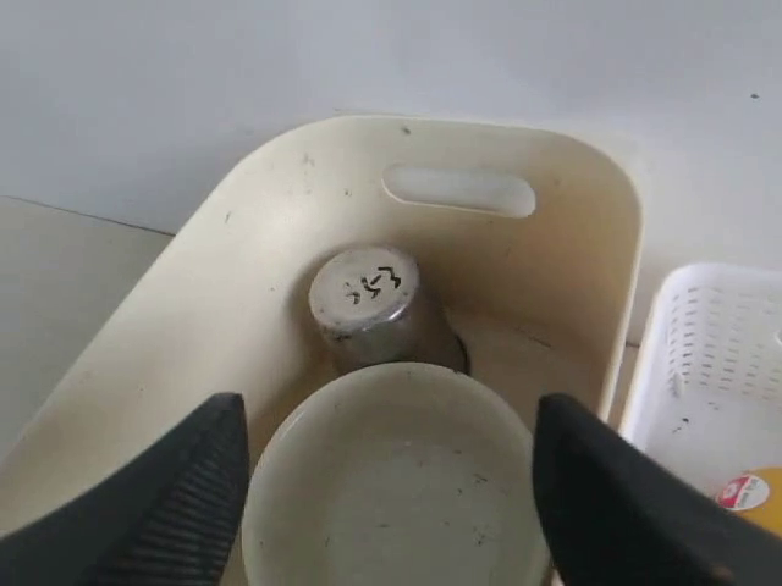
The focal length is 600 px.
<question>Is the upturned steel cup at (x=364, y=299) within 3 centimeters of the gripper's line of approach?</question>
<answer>No</answer>
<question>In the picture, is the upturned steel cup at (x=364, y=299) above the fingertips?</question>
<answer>Yes.</answer>
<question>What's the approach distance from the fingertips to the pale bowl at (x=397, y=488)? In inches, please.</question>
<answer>5.4 inches forward.</answer>
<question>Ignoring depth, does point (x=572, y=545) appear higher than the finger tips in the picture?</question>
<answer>No.</answer>
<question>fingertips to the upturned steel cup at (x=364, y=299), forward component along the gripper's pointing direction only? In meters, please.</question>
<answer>About 0.161 meters along the axis.</answer>
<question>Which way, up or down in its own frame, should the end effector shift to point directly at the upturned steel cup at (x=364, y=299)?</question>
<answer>The gripper should go down.</answer>
